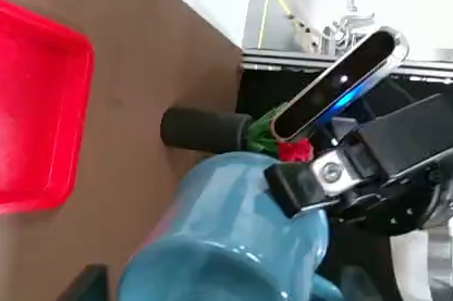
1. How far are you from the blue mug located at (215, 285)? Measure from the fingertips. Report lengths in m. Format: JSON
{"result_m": 0.020}
